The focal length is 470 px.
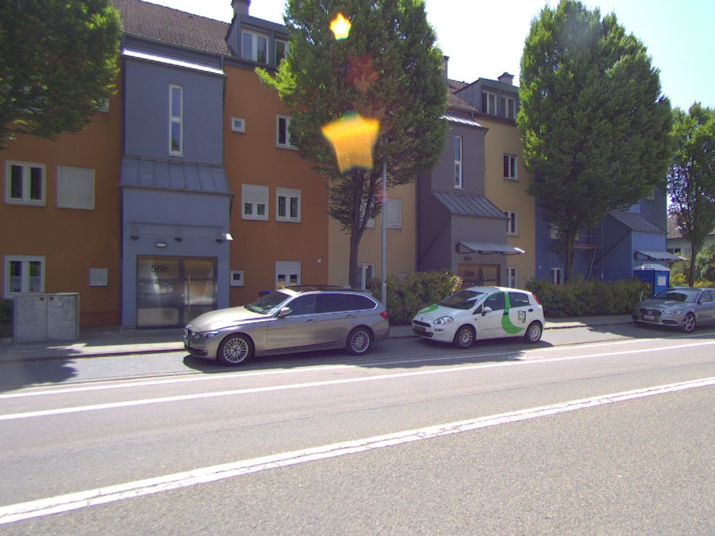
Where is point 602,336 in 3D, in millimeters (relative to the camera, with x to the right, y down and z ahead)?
(7512, 2018, 13918)

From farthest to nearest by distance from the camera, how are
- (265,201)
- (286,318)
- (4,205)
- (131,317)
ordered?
1. (265,201)
2. (4,205)
3. (131,317)
4. (286,318)

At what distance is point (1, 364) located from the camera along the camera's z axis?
9154mm

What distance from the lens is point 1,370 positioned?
8.76 metres

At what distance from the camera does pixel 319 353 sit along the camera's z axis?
1067 cm

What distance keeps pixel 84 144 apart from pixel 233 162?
451cm

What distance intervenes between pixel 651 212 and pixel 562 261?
11065 mm

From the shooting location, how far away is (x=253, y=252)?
1787 centimetres

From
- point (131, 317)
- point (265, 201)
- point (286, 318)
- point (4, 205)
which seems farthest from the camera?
point (265, 201)

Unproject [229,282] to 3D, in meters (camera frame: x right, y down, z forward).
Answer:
(-4.55, 0.49, 17.48)

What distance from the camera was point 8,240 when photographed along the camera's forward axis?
14937mm

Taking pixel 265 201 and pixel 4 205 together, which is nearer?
pixel 4 205

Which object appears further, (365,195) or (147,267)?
(365,195)

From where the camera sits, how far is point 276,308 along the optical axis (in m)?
9.91

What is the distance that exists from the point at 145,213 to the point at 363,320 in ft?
24.2

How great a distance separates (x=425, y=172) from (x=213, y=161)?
8559mm

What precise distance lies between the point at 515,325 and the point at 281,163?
417 inches

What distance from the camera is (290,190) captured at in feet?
60.8

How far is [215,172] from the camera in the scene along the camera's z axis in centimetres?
1578

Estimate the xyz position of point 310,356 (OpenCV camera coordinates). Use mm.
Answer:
(-999, 1850, 10428)

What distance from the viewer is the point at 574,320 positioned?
53.9 ft

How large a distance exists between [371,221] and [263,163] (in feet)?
16.1
